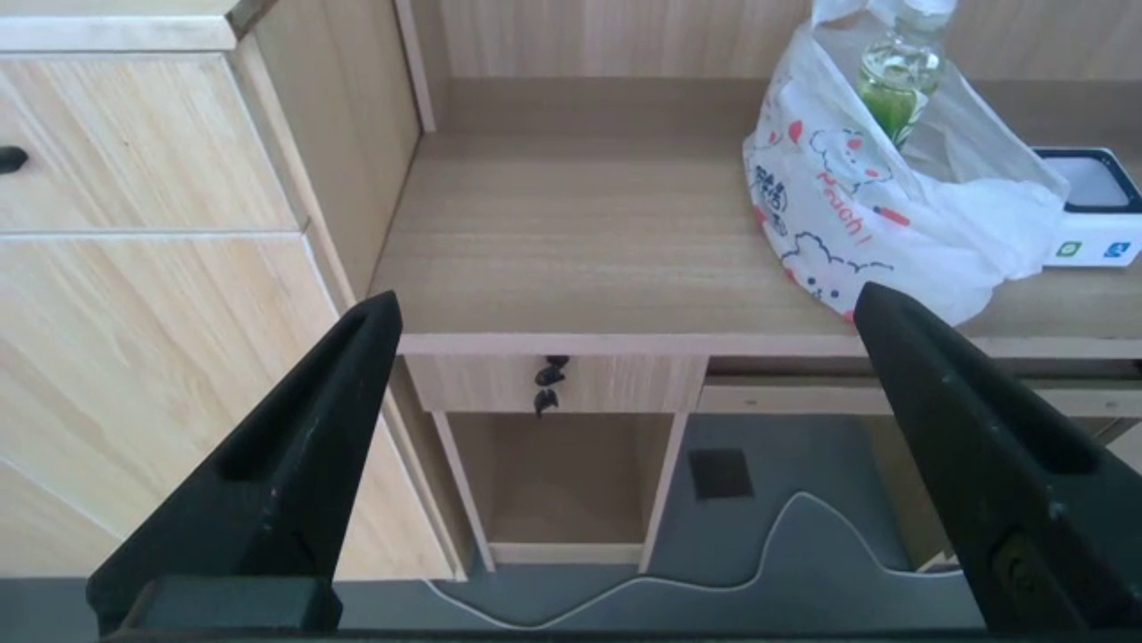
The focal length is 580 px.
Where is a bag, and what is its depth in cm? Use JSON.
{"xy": [934, 224], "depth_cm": 41.6}
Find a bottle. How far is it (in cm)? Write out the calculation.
Location: (902, 61)
Edges: (876, 43), (939, 80)
Size in the image = √((939 - 876)² + (80 - 43)²) = 73 px
Actual size ≈ 5.7 cm
Distance from the camera = focal length · actual size / size in the image = 580 · 5.7 / 73 = 45.3 cm
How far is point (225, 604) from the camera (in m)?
0.065
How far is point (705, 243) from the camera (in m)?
0.540
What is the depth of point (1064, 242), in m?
0.506
